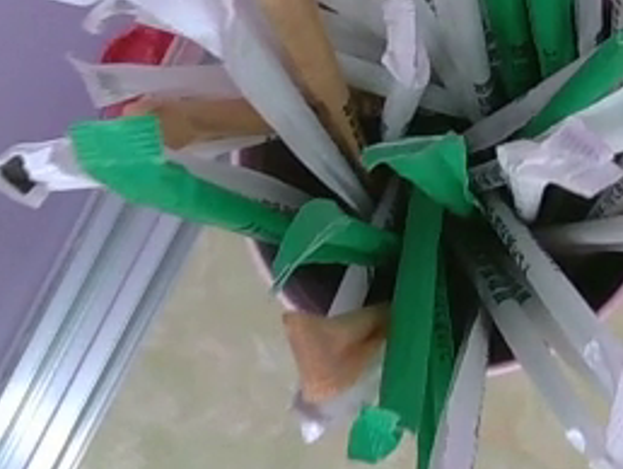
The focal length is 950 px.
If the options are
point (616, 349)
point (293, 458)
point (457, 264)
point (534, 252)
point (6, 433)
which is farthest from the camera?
point (6, 433)

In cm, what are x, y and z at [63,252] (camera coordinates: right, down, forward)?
(-11.1, 0.8, 45.1)

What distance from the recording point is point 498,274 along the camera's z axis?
201mm

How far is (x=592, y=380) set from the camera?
165 millimetres

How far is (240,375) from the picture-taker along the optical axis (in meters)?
0.40

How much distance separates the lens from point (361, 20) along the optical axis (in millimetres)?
215

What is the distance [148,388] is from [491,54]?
23.7cm

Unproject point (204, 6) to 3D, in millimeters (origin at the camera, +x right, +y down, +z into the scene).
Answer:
(-17, -38, 159)

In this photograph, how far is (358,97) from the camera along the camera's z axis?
22.5 cm

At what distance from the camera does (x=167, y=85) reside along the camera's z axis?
18.9cm

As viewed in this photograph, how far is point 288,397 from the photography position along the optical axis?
1.282 ft

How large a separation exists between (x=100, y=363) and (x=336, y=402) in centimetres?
28.1

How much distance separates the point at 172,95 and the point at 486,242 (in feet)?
0.24

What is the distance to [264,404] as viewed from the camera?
393 millimetres

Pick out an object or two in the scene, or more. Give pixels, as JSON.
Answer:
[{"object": "thin white sachet", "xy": [457, 426]}]

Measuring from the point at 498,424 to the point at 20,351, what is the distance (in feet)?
0.72

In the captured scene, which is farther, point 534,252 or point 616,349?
point 534,252

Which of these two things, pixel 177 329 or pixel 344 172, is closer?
pixel 344 172
